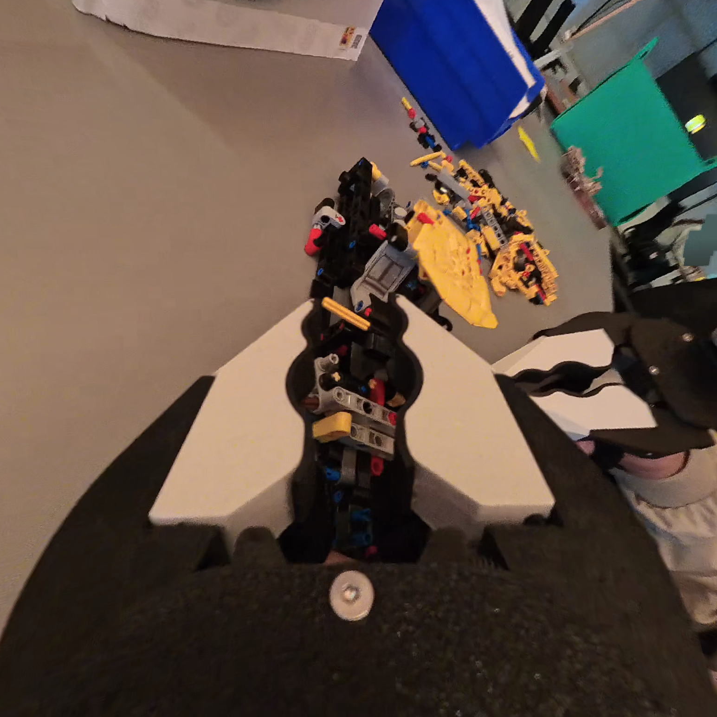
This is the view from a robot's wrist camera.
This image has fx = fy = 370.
What is the depth value of the point at column 687, row 283 (centimetres)? Round it. Spell it out. -> One hundred twenty-six centimetres.
Find the distance between the point at column 299, row 479 and the camera. Measure in centimetres. Round it. Spell it out. -> Seven centimetres.
Which is farther out, the point at column 519, row 124 or the point at column 113, row 159? -> The point at column 519, row 124.
What distance separates the point at column 641, row 138 from the camera (centimetres)? Round it. Spell it out. -> One hundred six centimetres.
